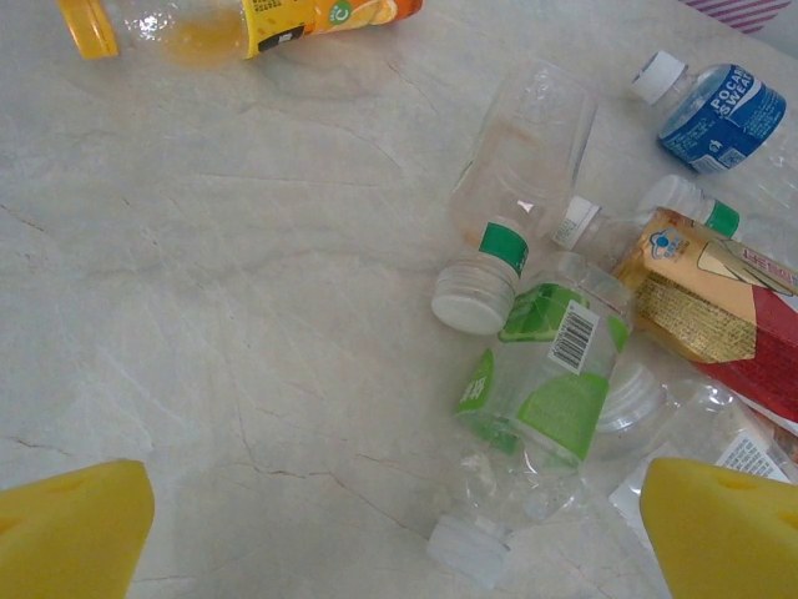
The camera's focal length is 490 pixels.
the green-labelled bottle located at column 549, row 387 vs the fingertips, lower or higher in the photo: higher
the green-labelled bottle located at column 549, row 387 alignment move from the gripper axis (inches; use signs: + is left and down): [-3, 2]
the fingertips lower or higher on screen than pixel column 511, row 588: higher
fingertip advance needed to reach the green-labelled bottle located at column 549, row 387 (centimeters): 11
